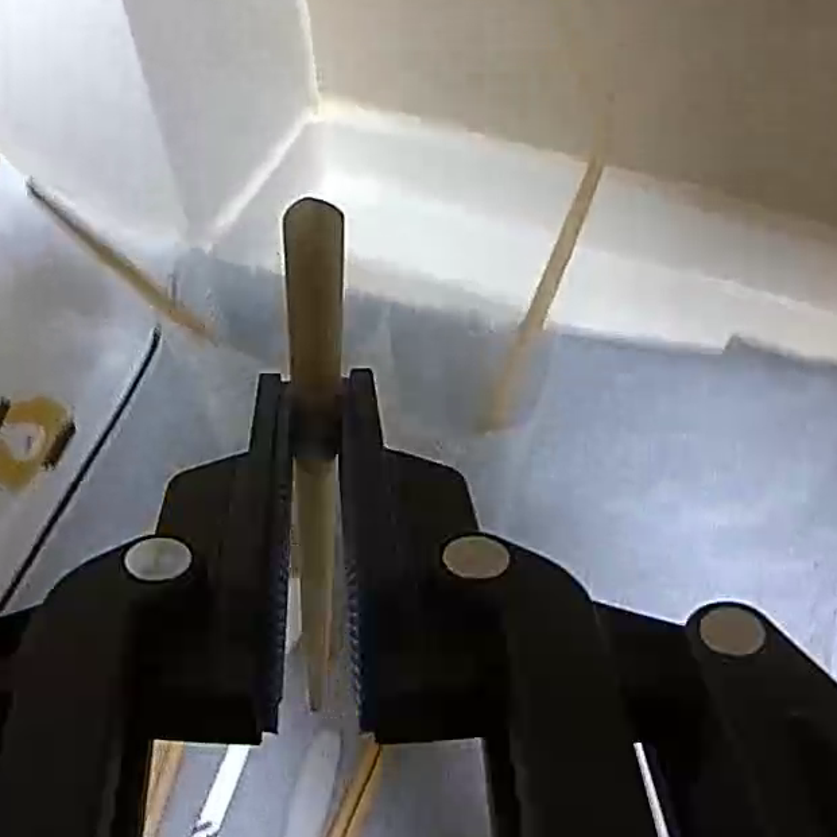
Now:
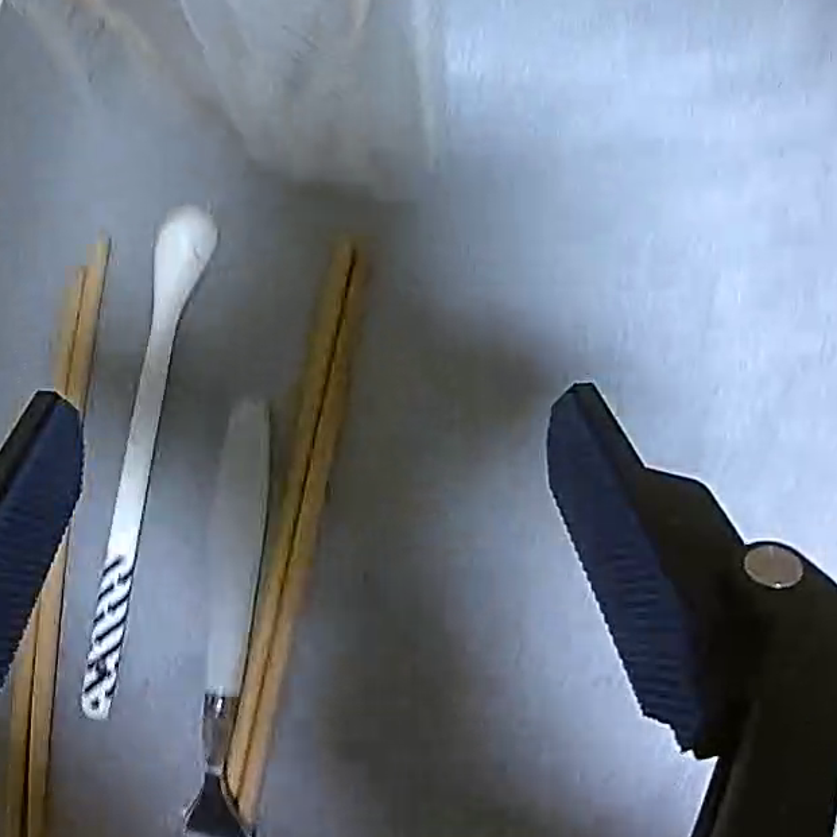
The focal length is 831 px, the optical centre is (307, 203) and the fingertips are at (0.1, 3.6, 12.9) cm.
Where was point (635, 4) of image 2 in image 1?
[678, 454]
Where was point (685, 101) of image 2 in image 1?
[701, 542]
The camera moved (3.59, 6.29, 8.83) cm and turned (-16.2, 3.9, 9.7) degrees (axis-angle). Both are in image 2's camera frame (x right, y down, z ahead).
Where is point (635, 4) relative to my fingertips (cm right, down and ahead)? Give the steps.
Match in image 1: (678, 454)
Lens distortion: too large to triangulate
Estimated depth: about 29.5 cm
Right of the camera: about 12.6 cm
Down from the camera: about -7.6 cm
From the fingertips = (right, down, depth) - fingertips = (12.6, -7.6, 29.5) - (0.1, 3.6, 12.9) = (12.5, -11.2, 16.6) cm
Between the fingers? no
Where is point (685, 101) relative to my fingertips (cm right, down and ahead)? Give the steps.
Match in image 1: (701, 542)
Lens distortion: too large to triangulate
Estimated depth: about 27.1 cm
Right of the camera: about 13.4 cm
Down from the camera: about -3.6 cm
From the fingertips = (right, down, depth) - fingertips = (13.4, -3.6, 27.1) - (0.1, 3.6, 12.9) = (13.3, -7.2, 14.2) cm
Between the fingers? no
